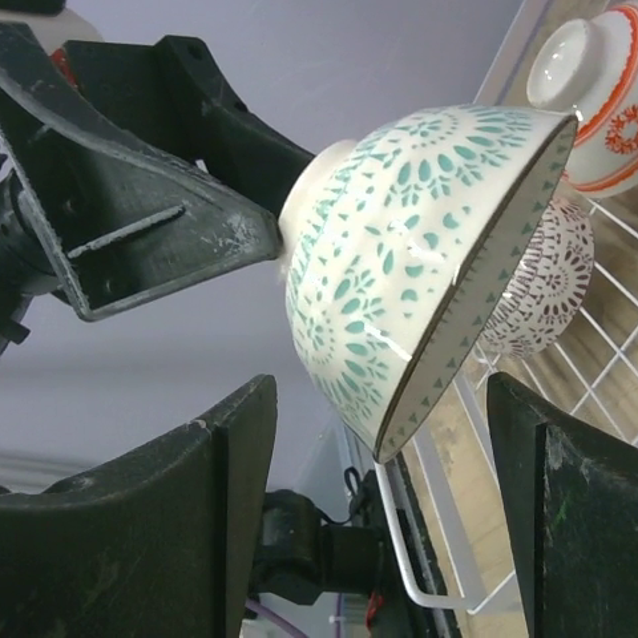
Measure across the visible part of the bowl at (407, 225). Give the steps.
True size ≈ 8.4 cm
Edge pixels: (319, 387), (469, 105)
Size in the image = √((469 − 319)² + (387 − 105)²) = 319 px
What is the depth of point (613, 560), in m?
0.07
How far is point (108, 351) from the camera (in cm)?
66.2
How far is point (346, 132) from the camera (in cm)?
58.1
